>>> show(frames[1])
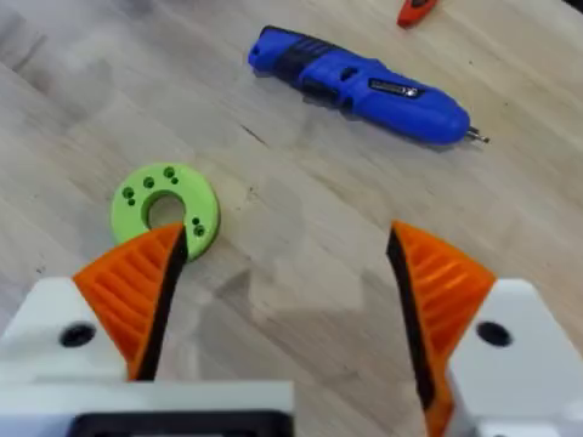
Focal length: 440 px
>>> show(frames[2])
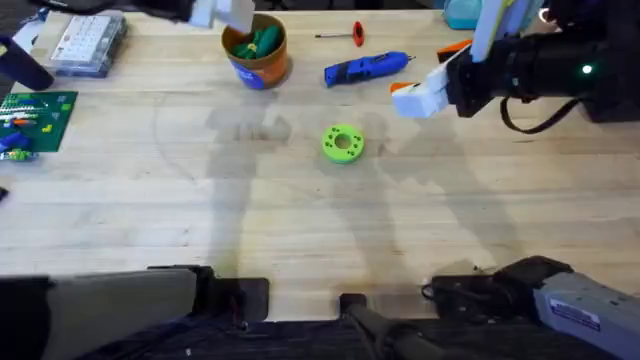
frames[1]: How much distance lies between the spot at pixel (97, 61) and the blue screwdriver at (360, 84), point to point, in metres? Estimated: 0.238 m.
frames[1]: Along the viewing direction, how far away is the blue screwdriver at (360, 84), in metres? Somewhere near 0.371 m.
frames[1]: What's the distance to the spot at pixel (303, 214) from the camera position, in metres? 0.383 m.
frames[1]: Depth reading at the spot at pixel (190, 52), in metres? 0.406 m from the camera.
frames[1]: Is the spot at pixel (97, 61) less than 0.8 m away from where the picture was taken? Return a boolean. true
